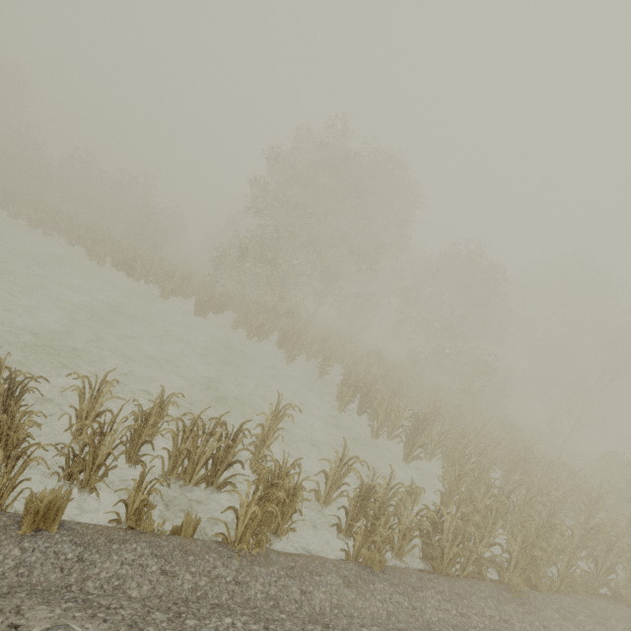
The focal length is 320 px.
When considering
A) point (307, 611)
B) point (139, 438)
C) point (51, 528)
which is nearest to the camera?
point (51, 528)

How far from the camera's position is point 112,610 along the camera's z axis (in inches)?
136

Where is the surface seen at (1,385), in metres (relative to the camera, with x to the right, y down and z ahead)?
(-5.42, 1.20, 5.45)

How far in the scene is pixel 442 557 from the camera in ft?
22.0

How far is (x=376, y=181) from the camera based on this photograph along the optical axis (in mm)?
24062

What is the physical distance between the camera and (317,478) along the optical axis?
29.0 ft

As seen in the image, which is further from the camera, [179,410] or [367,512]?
[179,410]

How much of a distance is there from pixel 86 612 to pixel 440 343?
23.7m

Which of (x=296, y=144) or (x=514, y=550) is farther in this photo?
(x=296, y=144)

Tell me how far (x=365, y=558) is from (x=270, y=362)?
11207 millimetres

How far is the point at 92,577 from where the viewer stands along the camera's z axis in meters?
3.75

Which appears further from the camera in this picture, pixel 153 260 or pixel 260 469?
pixel 153 260

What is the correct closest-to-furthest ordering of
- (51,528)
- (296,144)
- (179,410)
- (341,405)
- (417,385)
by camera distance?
1. (51,528)
2. (179,410)
3. (341,405)
4. (417,385)
5. (296,144)

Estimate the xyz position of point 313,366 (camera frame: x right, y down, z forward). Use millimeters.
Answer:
(-144, 2972, 18469)

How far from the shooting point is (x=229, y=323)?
2000 centimetres

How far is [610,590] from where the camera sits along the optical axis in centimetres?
816

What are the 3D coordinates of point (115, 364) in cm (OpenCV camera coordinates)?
(-651, 159, 1028)

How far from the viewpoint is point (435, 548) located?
23.7 feet

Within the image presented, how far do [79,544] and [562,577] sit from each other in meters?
10.2

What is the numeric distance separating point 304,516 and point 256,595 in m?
3.13

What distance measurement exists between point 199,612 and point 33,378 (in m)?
5.00
